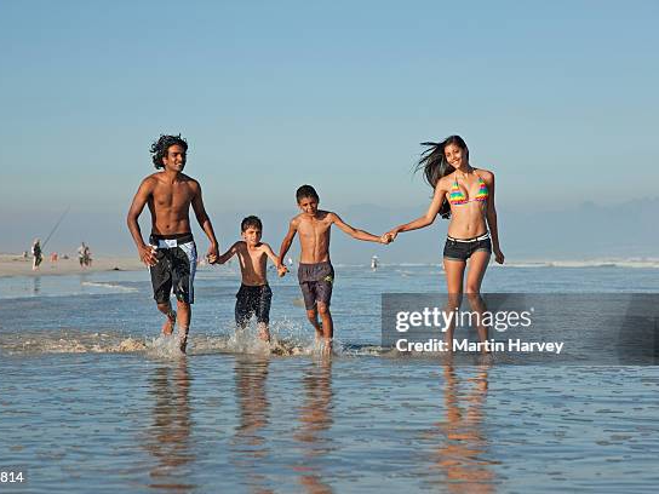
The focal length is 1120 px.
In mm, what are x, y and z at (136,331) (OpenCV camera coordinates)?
(-2445, 1066, 14173)

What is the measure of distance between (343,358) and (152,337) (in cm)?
375

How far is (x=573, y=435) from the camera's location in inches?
234

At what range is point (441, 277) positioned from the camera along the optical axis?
3880 cm

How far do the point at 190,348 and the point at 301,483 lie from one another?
265 inches

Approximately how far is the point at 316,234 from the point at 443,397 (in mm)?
4129

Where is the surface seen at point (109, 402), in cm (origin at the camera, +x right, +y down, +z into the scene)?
(-141, 100, 716)

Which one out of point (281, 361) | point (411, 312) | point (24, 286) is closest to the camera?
point (281, 361)

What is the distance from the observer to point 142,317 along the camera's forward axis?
55.3ft

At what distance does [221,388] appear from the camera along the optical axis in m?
7.99

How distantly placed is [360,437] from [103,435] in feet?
4.45

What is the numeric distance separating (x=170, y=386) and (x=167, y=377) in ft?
2.02

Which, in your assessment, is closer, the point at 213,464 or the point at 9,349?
the point at 213,464

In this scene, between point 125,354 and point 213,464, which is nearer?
point 213,464

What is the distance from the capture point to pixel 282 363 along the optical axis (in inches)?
383

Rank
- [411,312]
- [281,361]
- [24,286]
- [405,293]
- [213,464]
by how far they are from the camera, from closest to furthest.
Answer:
[213,464]
[281,361]
[411,312]
[405,293]
[24,286]

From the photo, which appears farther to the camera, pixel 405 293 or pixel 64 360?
pixel 405 293

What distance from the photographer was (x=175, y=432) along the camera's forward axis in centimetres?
601

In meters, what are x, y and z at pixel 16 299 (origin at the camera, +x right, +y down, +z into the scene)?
(-6.21, 1.04, 22.17)

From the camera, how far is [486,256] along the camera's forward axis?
33.8 feet

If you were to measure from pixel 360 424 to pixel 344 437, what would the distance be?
1.41 feet

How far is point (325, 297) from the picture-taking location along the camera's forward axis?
11.1 meters

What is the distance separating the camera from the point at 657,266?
5129cm
